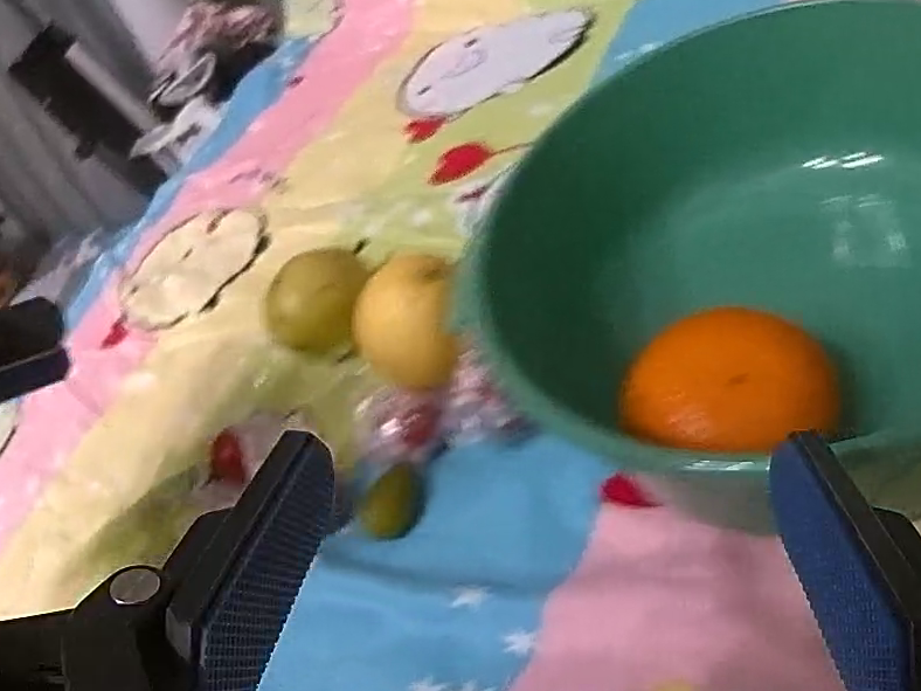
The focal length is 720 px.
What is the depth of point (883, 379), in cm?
22.2
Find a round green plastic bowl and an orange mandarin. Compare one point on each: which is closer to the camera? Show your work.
Round green plastic bowl: pixel (807, 152), depth ≈ 29.6 cm
Orange mandarin: pixel (731, 394), depth ≈ 19.1 cm
Depths: 19.1 < 29.6
Answer: orange mandarin
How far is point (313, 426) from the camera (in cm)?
32.3
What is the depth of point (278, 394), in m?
0.351
